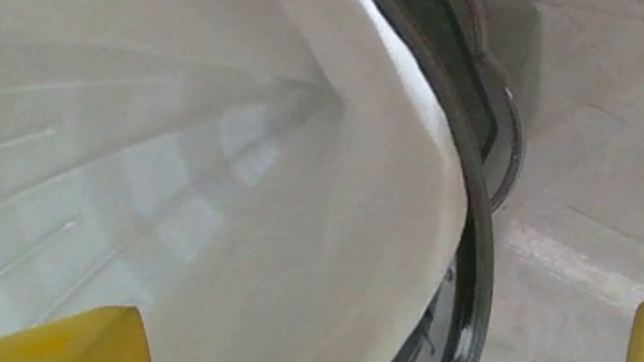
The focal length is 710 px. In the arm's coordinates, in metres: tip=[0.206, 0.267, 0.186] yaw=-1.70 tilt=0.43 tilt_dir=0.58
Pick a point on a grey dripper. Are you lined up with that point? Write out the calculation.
Grey dripper: pixel (481, 56)
Spot straight below the gripper: (518, 107)
Error right in the picture ≈ 0.001 m
Error up in the picture ≈ 0.029 m
Picture right, in the arm's axes = (cos(yaw), sin(yaw)) = (cos(-1.70), sin(-1.70)) = (-0.129, -0.992)
Picture up, in the arm's axes = (-sin(yaw), cos(yaw)) = (0.992, -0.129)
Move = error right · picture right + error up · picture up = 0.001 · (-0.129, -0.992) + 0.029 · (0.992, -0.129) = (0.029, -0.005) m
New position = tip + move = (0.206, 0.267) + (0.029, -0.005) = (0.235, 0.262) m
Distance to move = √(0.029² + (-0.005)²) = 0.029 m
Lined up (within 0.02 m)? 0.029 ≥ 0.02, so no
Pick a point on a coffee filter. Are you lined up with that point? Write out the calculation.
Coffee filter: pixel (164, 162)
Spot straight below the gripper: (518, 107)
Error right in the picture ≈ -0.061 m
Error up in the picture ≈ 0.010 m (measured in the arm's xy plane; from this camera angle, the point appears below the landing spot)
Picture right, in the arm's axes = (cos(yaw), sin(yaw)) = (cos(-1.70), sin(-1.70)) = (-0.129, -0.992)
Picture up, in the arm's axes = (-sin(yaw), cos(yaw)) = (0.992, -0.129)
Move = error right · picture right + error up · picture up = -0.061 · (-0.129, -0.992) + 0.010 · (0.992, -0.129) = (0.018, 0.059) m
New position = tip + move = (0.206, 0.267) + (0.018, 0.059) = (0.224, 0.326) m
Distance to move = √(0.018² + 0.059²) = 0.062 m
Lined up (within 0.02 m)? 0.062 ≥ 0.02, so no
